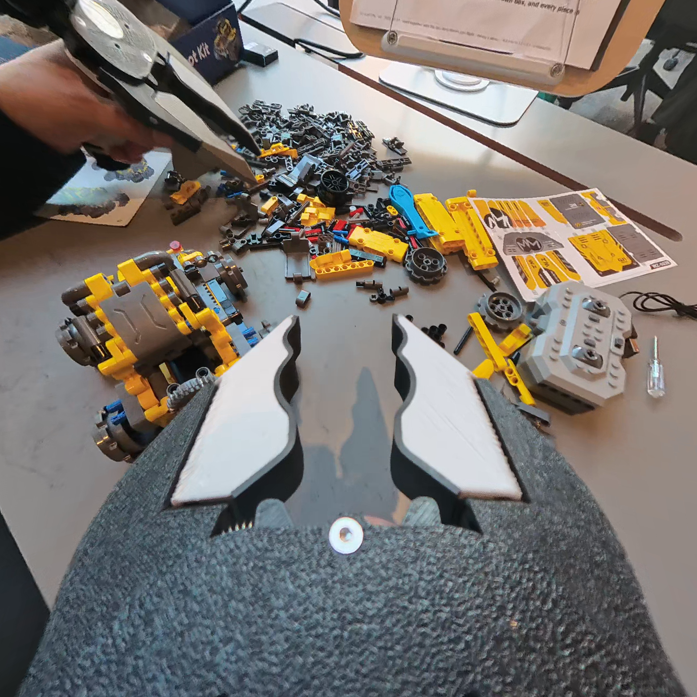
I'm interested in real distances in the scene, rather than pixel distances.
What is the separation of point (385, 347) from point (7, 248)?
1.195 ft

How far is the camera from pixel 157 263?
0.16m

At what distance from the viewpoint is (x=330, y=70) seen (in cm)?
46.4

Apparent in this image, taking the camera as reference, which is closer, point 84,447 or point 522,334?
point 84,447

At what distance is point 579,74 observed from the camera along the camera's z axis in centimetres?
33.8

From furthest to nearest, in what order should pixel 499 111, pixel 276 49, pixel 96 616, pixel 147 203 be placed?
pixel 276 49 → pixel 499 111 → pixel 147 203 → pixel 96 616

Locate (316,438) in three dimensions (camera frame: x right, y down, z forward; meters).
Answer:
(-0.023, 0.065, 0.209)

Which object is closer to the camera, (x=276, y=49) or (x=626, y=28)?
(x=626, y=28)

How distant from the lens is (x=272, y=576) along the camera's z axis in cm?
4.6

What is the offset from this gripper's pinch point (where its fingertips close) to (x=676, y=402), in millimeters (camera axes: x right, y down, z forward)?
(263, 57, 81)

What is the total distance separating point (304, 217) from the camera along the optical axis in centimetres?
30.1

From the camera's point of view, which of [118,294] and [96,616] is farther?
[118,294]

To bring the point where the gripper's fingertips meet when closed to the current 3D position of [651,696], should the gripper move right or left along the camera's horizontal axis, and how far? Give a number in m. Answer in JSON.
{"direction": "right", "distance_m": 0.040}

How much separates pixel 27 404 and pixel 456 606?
0.978ft

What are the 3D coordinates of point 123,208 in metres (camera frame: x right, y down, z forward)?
(-0.234, -0.145, 0.304)

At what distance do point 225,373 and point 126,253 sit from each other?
0.27 metres

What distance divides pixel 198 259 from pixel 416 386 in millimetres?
176

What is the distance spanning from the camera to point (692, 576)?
0.18 meters

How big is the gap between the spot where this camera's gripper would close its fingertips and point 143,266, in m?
0.11

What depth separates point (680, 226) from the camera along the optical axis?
13.04 inches

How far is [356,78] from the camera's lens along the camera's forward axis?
472mm

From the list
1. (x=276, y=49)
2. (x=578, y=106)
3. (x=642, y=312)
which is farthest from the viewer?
(x=578, y=106)

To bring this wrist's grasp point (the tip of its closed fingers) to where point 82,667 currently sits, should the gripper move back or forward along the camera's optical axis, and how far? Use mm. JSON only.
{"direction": "back", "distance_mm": 114}

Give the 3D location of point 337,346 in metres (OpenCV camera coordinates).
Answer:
(-0.009, -0.001, 0.244)

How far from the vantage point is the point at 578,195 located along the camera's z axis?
1.134ft

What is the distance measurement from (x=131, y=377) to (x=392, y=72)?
575 mm

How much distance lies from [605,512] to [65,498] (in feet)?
1.15
